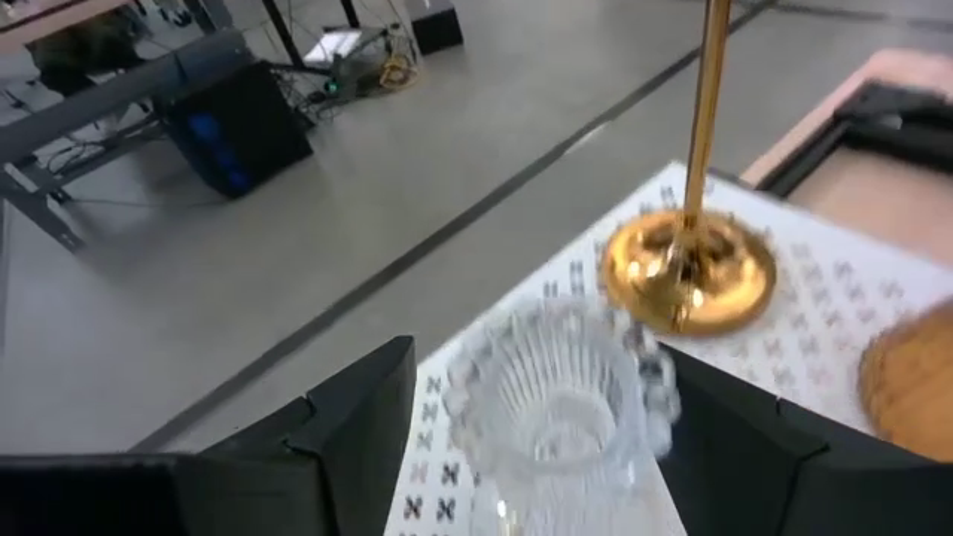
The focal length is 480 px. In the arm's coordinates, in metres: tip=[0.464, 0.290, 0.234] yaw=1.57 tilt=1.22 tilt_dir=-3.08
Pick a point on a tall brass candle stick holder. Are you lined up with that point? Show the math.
Tall brass candle stick holder: at (690, 273)
Where the gripper would land if it went straight down: (525, 356)
Gap right in the image: about 0.063 m
Gap up in the image: about 0.069 m
Image right, in the arm's axes = (cos(yaw), sin(yaw)) = (cos(1.57), sin(1.57)) = (0.001, 1.000)
Image up, in the arm's axes = (-sin(yaw), cos(yaw)) = (-1.000, 0.001)
Move = gap right * image right + gap up * image up = 0.063 * (0.001, 1.000) + 0.069 * (-1.000, 0.001) = (-0.069, 0.063) m
New position = tip + move = (0.464, 0.290) + (-0.069, 0.063) = (0.395, 0.353) m
Distance to move = sqrt((-0.069)^2 + 0.063^2) = 0.093 m
Lined up (within 0.02 m)? 0.093 >= 0.02, so no
